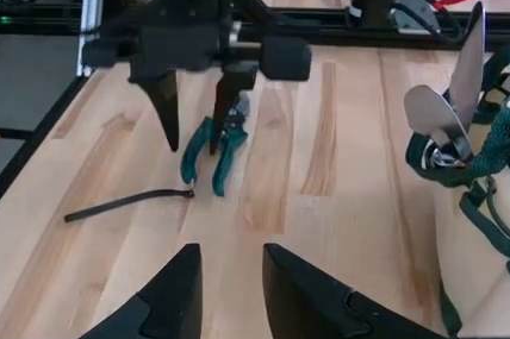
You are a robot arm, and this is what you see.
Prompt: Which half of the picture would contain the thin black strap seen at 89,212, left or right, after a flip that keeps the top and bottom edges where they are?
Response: right

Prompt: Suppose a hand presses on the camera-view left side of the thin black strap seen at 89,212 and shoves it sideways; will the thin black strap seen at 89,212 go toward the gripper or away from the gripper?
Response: toward the gripper

